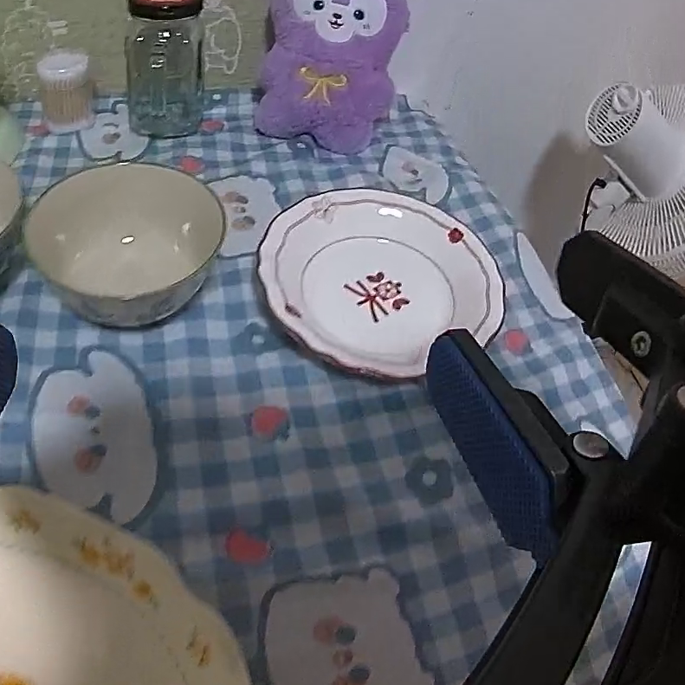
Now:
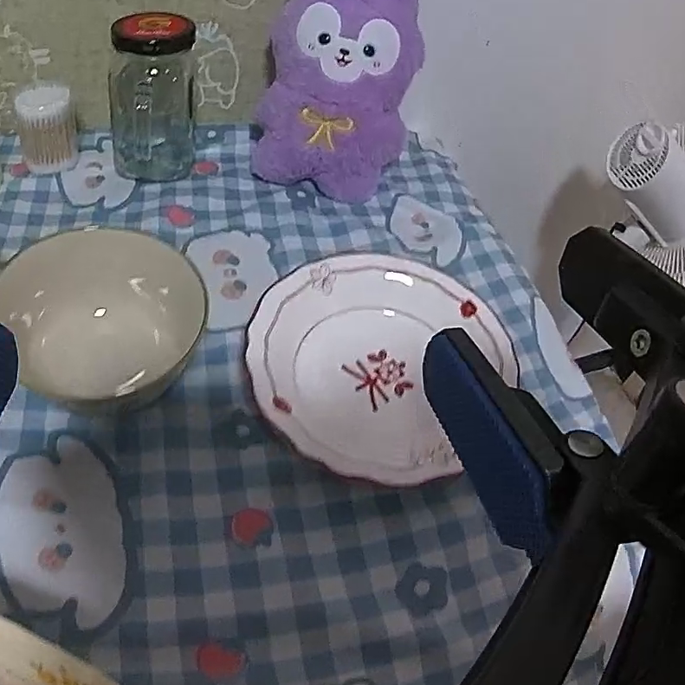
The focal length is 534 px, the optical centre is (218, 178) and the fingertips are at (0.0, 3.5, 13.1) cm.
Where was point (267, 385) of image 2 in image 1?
[279, 295]
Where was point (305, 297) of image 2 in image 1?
[309, 225]
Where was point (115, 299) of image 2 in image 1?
[141, 223]
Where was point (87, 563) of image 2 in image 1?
[120, 462]
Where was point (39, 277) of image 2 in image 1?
[71, 209]
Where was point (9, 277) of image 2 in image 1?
[46, 205]
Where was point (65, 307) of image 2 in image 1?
[96, 232]
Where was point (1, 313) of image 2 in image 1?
[40, 237]
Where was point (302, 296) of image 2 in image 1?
[306, 224]
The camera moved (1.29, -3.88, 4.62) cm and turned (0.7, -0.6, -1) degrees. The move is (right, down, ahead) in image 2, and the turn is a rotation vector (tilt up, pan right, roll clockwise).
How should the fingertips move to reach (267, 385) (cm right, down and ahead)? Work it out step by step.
Match in image 1: (279, 295)
Lens distortion: too large to triangulate
Depth ≈ 28.6 cm
Right of the camera ≈ 2.8 cm
Down from the camera ≈ 11.7 cm
From the fingertips = (right, down, depth) - fingertips = (2.8, 11.7, 28.6) - (0.0, 3.5, 13.1) = (2.8, 8.2, 15.5) cm
Between the fingers? no
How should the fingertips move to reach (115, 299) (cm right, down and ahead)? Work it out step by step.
Match in image 1: (141, 223)
Lens distortion: small
With the camera's turn undone = (141, 223) rotated by (-0.7, 0.6, 1) degrees = (146, 228)
Disparity in y = 228 - 299 = -71 px
Pixels from centre = 228 - 178 = 50 px
Depth = (focal length * move down - pixels from centre * move ahead) / disparity = (534 * (-3.88) - 50 * 4.62) / (-71) = (-2071.92 - 231) / (-71) = -2302.92 / (-71) = 32.4 cm
Right of the camera ≈ -6.5 cm
Down from the camera ≈ 7.6 cm
From the fingertips = (right, down, depth) - fingertips = (-6.5, 7.6, 32.4) - (0.0, 3.5, 13.1) = (-6.5, 4.1, 19.3) cm
Between the fingers? no
